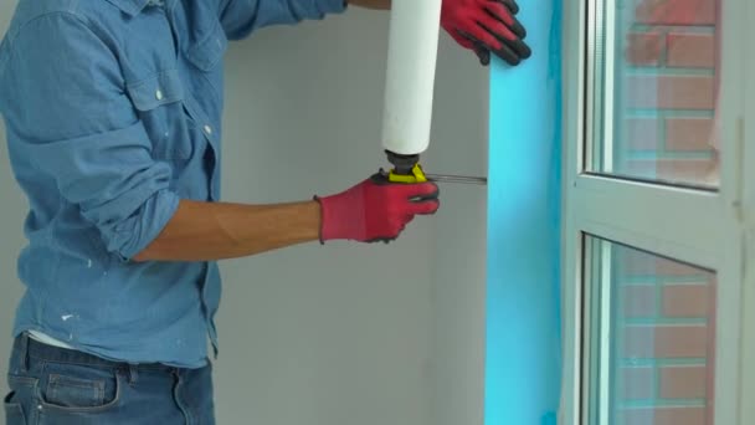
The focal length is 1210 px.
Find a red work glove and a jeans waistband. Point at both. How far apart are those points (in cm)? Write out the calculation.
Red work glove: at (375, 209), depth ≈ 129.8 cm
Jeans waistband: at (73, 356), depth ≈ 133.7 cm
Gap across the image ≈ 37.1 cm
Depth gap = 133.7 - 129.8 = 3.9 cm
Straight-line distance = √(gap across the image² + depth gap²) = √(37.1² + 3.9²) = 37.3 cm
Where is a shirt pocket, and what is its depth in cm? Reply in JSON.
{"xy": [163, 113], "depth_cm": 133.0}
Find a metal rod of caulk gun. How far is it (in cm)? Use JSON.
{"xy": [457, 179], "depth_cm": 132.2}
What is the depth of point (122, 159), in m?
1.25
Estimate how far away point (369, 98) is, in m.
1.59
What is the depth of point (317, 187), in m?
1.60
